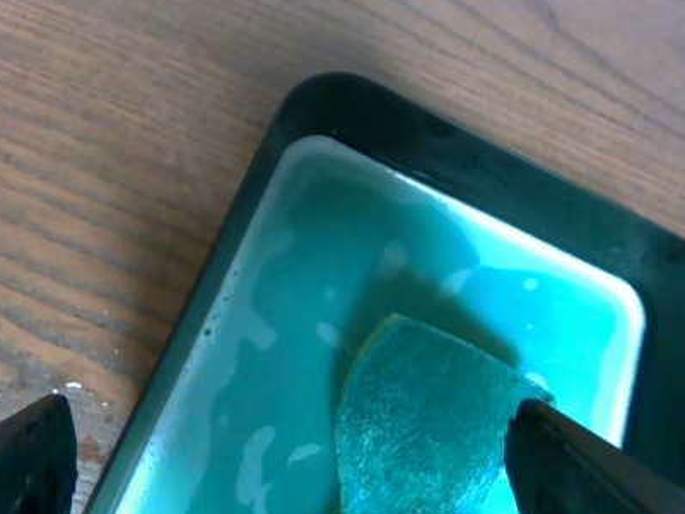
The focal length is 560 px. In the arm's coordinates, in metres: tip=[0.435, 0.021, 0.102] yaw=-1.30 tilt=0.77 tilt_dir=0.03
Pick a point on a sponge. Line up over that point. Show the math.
Sponge: at (434, 395)
Spot straight below the gripper: (222, 411)
Error right in the image ~ 0.065 m
Error up in the image ~ 0.006 m
Image right, in the arm's axes = (cos(yaw), sin(yaw)) = (cos(-1.30), sin(-1.30)) = (0.267, -0.964)
Image up, in the arm's axes = (-sin(yaw), cos(yaw)) = (0.964, 0.267)
Move = error right * image right + error up * image up = 0.065 * (0.267, -0.964) + 0.006 * (0.964, 0.267) = (0.023, -0.061) m
New position = tip + move = (0.435, 0.021) + (0.023, -0.061) = (0.458, -0.040) m
Distance to move = sqrt(0.023**2 + (-0.061)**2) = 0.065 m
Lined up before the move (within 0.02 m)? 0.065 >= 0.02, so no
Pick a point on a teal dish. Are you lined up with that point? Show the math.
Teal dish: at (397, 219)
Spot straight below the gripper: (222, 411)
Error right in the image ~ 0.066 m
Error up in the image ~ 0.074 m
Image right, in the arm's axes = (cos(yaw), sin(yaw)) = (cos(-1.30), sin(-1.30)) = (0.267, -0.964)
Image up, in the arm's axes = (-sin(yaw), cos(yaw)) = (0.964, 0.267)
Move = error right * image right + error up * image up = 0.066 * (0.267, -0.964) + 0.074 * (0.964, 0.267) = (0.089, -0.044) m
New position = tip + move = (0.435, 0.021) + (0.089, -0.044) = (0.524, -0.023) m
Distance to move = sqrt(0.089**2 + (-0.044)**2) = 0.099 m
Lined up (within 0.02 m)? 0.099 >= 0.02, so no
